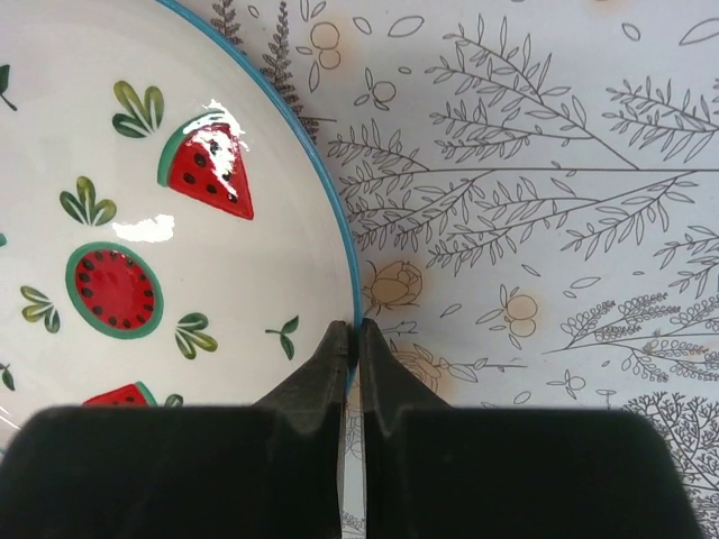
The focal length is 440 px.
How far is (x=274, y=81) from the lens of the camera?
140 mm

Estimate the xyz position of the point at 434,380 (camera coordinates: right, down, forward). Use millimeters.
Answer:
(29, 41, 170)

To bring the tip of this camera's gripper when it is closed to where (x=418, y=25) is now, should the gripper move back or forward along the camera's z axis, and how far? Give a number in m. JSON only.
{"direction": "back", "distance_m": 0.021}

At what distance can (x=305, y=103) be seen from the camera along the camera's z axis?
0.141 m

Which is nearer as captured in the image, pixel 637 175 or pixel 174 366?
pixel 637 175

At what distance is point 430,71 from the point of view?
0.132m

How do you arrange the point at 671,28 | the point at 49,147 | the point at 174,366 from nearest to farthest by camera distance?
the point at 671,28, the point at 49,147, the point at 174,366

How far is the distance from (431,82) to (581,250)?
0.072m

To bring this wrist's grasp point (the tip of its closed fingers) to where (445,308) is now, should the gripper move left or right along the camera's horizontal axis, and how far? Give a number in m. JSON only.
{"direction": "right", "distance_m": 0.032}

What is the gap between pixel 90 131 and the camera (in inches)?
5.94

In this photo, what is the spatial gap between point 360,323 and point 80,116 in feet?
0.389

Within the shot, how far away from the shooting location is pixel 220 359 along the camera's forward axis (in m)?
0.180

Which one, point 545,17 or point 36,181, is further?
point 36,181

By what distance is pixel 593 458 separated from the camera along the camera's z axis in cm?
3.1

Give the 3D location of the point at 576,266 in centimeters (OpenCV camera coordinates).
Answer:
(7.2, -0.3, 14.5)

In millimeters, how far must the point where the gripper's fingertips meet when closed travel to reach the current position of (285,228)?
42

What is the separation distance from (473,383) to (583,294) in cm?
5.1

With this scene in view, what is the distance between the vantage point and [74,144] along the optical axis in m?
0.154

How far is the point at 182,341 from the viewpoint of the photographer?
0.181 m

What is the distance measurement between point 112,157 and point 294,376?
0.368ft

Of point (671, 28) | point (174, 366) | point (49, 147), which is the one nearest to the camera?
point (671, 28)

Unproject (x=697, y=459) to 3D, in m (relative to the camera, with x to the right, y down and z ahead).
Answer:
(0.126, 0.069, 0.163)

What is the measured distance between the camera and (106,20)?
13.6cm

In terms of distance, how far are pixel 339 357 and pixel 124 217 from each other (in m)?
0.107

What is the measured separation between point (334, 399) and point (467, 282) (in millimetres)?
85

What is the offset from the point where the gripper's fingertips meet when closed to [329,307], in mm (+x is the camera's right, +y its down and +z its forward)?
(-9, -8, 7)

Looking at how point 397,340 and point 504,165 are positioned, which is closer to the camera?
point 504,165
